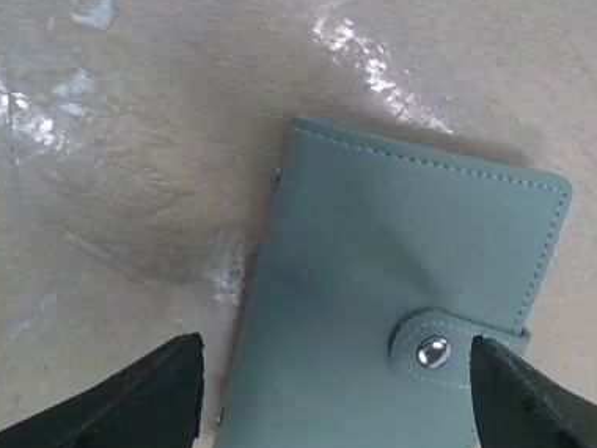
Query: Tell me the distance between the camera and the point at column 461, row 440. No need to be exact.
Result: approx. 18 centimeters
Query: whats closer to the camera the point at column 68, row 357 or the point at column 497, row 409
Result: the point at column 497, row 409
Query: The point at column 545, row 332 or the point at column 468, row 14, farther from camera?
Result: the point at column 545, row 332
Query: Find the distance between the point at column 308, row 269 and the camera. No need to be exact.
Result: approx. 16 centimeters
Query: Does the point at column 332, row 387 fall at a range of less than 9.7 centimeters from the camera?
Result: nope
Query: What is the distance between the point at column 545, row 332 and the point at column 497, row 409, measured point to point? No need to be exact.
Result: approx. 8 centimeters
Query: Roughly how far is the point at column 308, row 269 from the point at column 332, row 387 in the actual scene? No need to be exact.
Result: approx. 4 centimeters
